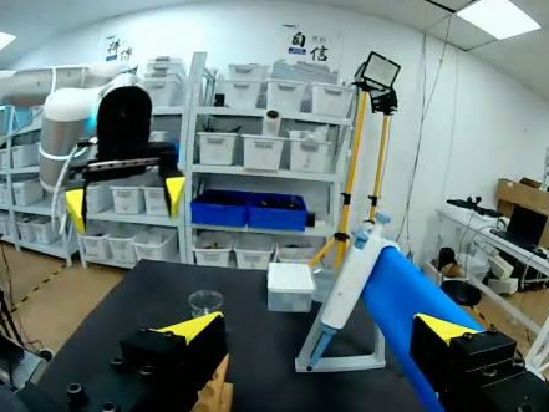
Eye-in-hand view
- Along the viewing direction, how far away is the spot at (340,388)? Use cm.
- Looks like 34.4 centimeters.
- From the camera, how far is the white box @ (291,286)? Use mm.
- Somewhere near 564 millimeters.
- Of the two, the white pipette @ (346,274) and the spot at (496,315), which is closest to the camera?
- That would be the white pipette @ (346,274).
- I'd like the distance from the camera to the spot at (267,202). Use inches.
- That's 87.5 inches.
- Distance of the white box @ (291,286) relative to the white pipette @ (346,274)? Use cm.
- Close to 31.4 centimeters.
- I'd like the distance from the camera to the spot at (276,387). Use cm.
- It's about 35.2 centimeters away.
